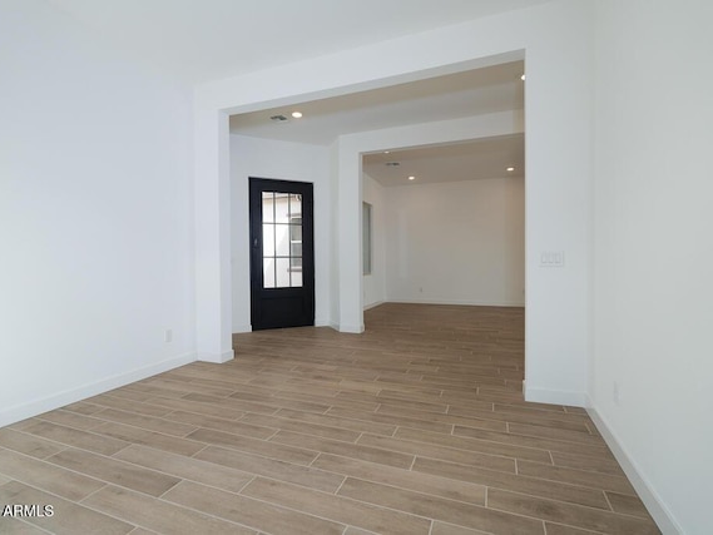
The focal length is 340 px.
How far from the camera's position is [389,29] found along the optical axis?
9.00 feet

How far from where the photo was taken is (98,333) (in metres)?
2.89

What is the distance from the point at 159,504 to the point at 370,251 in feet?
22.9

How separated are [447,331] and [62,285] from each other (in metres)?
4.61

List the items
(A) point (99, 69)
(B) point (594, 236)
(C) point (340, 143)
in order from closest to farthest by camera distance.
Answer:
(B) point (594, 236)
(A) point (99, 69)
(C) point (340, 143)

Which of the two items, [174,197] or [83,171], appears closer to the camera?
[83,171]

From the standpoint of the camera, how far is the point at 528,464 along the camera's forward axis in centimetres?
181

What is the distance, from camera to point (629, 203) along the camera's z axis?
1.74 metres

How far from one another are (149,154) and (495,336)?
4760mm

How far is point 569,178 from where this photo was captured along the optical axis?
248 centimetres

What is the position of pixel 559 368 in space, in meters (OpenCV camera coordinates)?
(1.51, 0.76, 2.54)

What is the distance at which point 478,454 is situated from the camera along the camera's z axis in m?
1.92

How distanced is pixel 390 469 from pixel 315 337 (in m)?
3.21

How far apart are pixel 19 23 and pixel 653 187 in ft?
12.9

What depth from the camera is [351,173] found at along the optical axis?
5236mm

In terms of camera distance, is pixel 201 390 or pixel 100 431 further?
pixel 201 390

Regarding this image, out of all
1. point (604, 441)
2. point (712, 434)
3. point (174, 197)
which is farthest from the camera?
point (174, 197)

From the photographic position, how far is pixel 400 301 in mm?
8919

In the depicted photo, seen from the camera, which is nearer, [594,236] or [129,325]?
[594,236]

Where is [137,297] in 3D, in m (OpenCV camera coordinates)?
(-2.01, 0.28, 3.20)

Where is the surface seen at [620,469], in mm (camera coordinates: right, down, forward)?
(1358, 1035, 1744)

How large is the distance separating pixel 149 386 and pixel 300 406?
1473 mm

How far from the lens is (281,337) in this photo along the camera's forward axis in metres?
4.90
